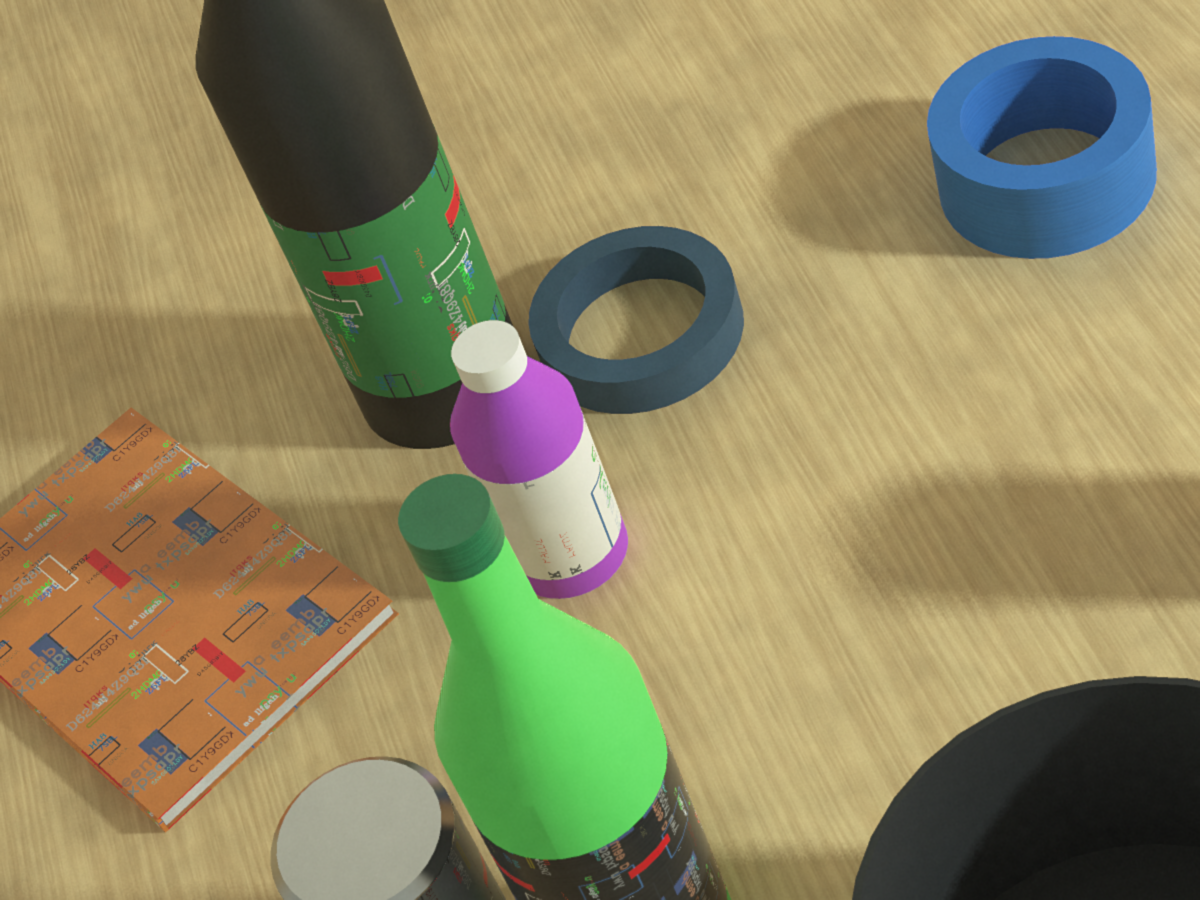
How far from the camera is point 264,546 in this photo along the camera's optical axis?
1130mm

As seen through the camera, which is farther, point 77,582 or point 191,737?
point 77,582

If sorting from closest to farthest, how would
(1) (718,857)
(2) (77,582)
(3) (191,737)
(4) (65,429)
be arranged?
(1) (718,857) < (3) (191,737) < (2) (77,582) < (4) (65,429)

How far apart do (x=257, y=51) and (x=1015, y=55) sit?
15.82 inches

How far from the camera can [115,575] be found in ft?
3.744

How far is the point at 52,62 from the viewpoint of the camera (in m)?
1.445

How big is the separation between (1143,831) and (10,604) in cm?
55.9

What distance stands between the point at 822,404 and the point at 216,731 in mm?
324

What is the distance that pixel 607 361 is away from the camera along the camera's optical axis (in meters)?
1.136

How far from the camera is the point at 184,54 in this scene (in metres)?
1.418

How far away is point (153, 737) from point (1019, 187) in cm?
48.2

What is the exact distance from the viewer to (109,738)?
1.077 metres

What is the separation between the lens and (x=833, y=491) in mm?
1082

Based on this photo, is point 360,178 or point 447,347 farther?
point 447,347

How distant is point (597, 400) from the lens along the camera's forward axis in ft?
3.744

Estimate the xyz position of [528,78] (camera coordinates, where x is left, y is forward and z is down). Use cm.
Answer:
(4.1, 132.5, -21.2)

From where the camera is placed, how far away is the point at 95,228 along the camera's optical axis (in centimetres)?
133.2

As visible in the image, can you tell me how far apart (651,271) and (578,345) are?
2.17 inches

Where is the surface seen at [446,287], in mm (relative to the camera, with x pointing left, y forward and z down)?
(72, 1091, -76)

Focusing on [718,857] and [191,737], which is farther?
[191,737]

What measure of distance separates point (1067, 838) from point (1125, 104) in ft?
1.280

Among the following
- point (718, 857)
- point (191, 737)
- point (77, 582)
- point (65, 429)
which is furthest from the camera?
point (65, 429)

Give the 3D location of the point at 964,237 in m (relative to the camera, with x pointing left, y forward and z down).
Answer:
(-0.182, 1.163, -0.106)
